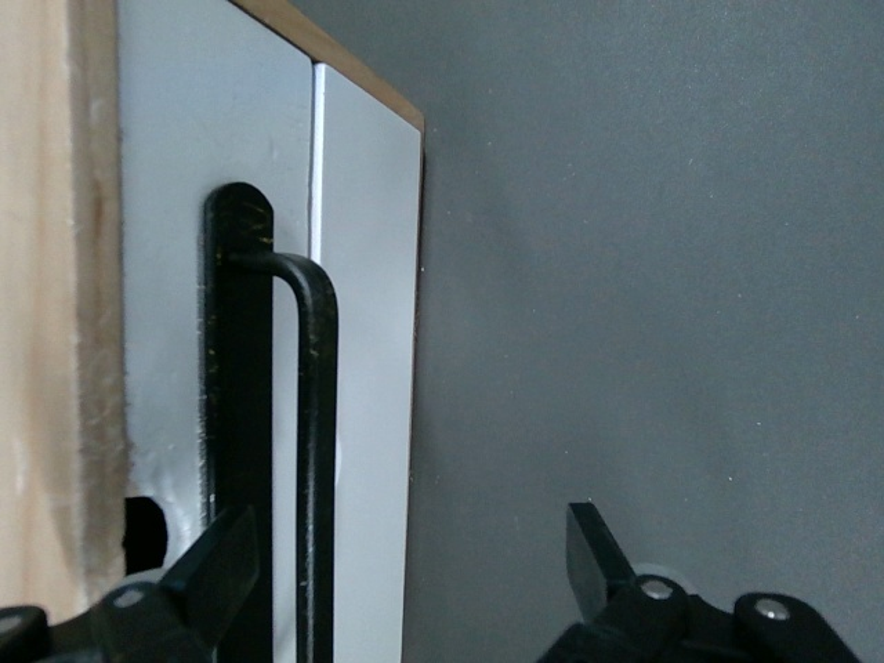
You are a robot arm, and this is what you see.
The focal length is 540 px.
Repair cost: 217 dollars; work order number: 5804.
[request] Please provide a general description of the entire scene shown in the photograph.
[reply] The photograph shows a close view of white panels with light brown edging, to which a black handle is attached, beside a pale wooden piece on the left. A plain grey surface fills the right side of the view. Two black gripper jaws are visible along the bottom edge.
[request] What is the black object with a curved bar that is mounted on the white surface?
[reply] It is a handle.
[request] Compute the x-y correction (gripper frame, no approach) needed to point the gripper at the black handle at 315,456.
[reply] left: 29 mm; up: 26 mm
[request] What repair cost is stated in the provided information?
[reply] The stated repair cost is 217 dollars.
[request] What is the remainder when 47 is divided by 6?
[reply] The remainder is 5.
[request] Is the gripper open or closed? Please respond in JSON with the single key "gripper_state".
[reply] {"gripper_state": "open"}
